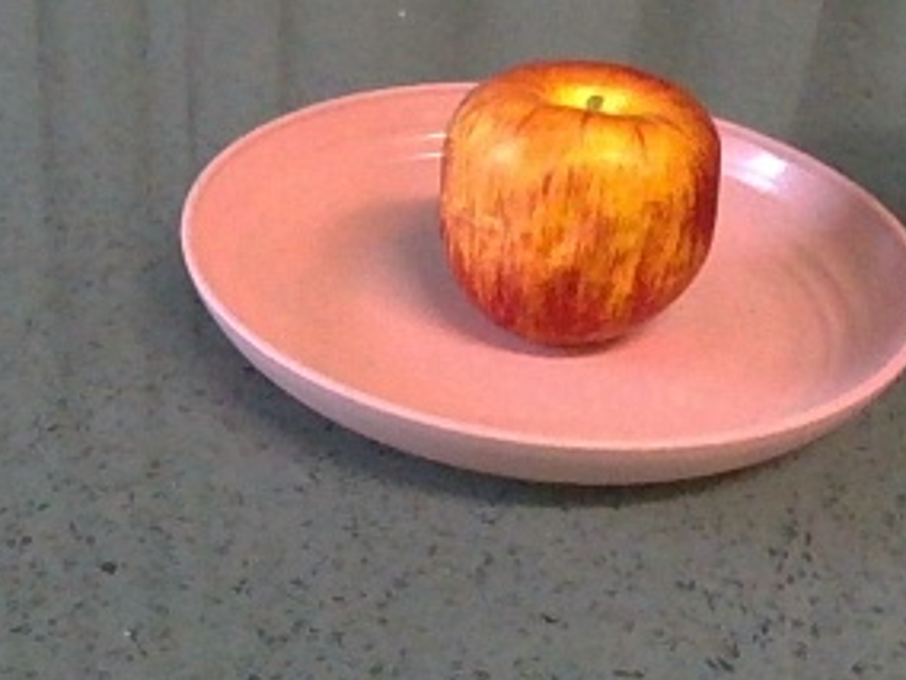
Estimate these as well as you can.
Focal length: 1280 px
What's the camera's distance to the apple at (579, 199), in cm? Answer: 29.2
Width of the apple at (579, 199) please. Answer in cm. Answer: 6.6
